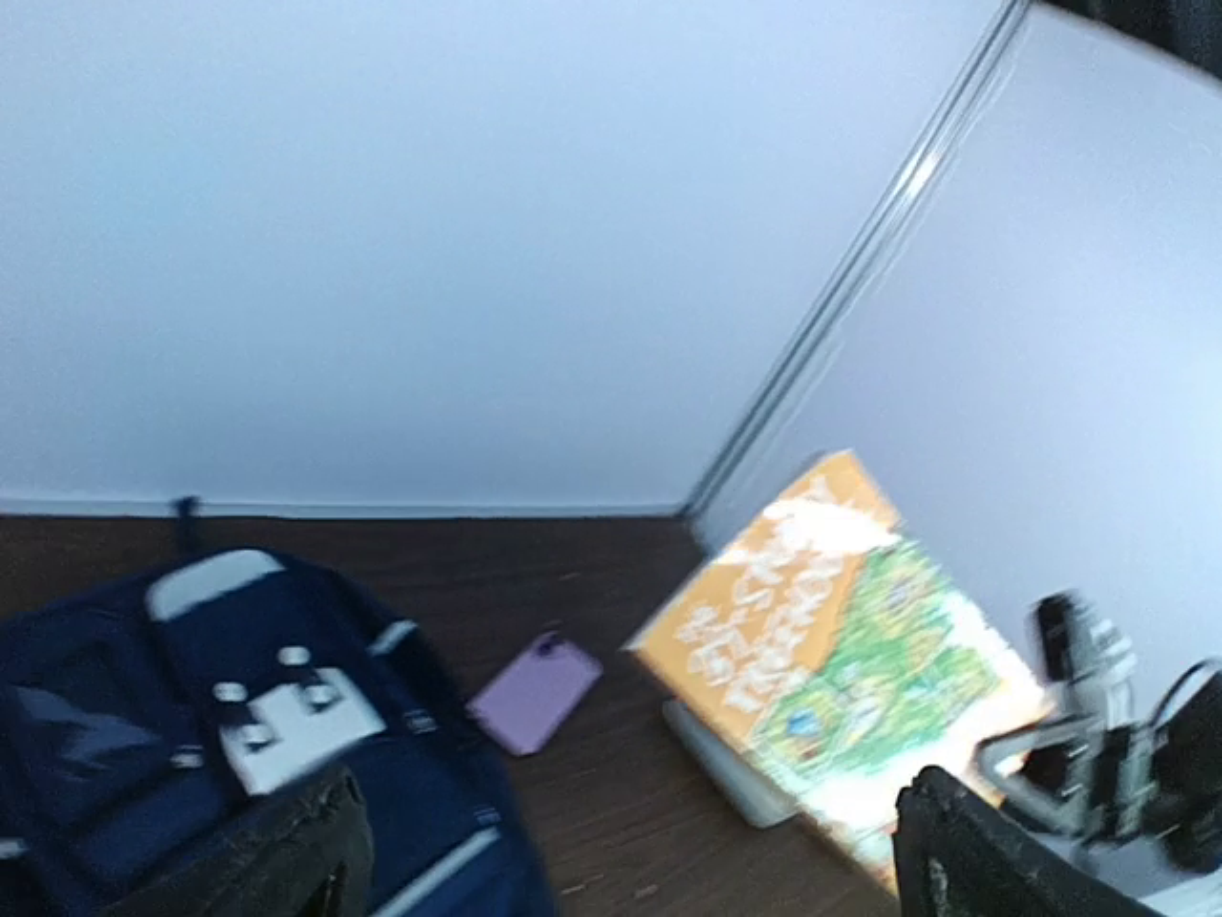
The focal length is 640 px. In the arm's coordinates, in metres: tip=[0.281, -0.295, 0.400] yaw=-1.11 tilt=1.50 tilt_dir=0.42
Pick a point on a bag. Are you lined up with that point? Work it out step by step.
Bag: pixel (176, 696)
Spot straight below the gripper: below the image
Error right in the image ≈ -0.164 m
Error up in the image ≈ 0.167 m
Image right, in the arm's axes = (cos(yaw), sin(yaw)) = (cos(-1.11), sin(-1.11)) = (0.445, -0.896)
Image up, in the arm's axes = (-sin(yaw), cos(yaw)) = (0.896, 0.445)
Move = error right · image right + error up · image up = -0.164 · (0.445, -0.896) + 0.167 · (0.896, 0.445) = (0.077, 0.221) m
Target = tip + move = (0.281, -0.295) + (0.077, 0.221) = (0.358, -0.074) m
Length of the move = √(0.077² + 0.221²) = 0.234 m
Lined up (within 0.02 m)? 0.234 ≥ 0.02, so no
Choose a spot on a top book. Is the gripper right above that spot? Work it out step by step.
Top book: pixel (821, 644)
Spot straight below the gripper: below the image
Error right in the image ≈ 0.120 m
Error up in the image ≈ 0.140 m
Image right, in the arm's axes = (cos(yaw), sin(yaw)) = (cos(-1.11), sin(-1.11)) = (0.445, -0.896)
Image up, in the arm's axes = (-sin(yaw), cos(yaw)) = (0.896, 0.445)
Move = error right · image right + error up · image up = 0.120 · (0.445, -0.896) + 0.140 · (0.896, 0.445) = (0.179, -0.045) m
Target = tip + move = (0.281, -0.295) + (0.179, -0.045) = (0.460, -0.340) m
Length of the move = √(0.179² + (-0.045)²) = 0.185 m
Lined up (within 0.02 m)? 0.185 ≥ 0.02, so no
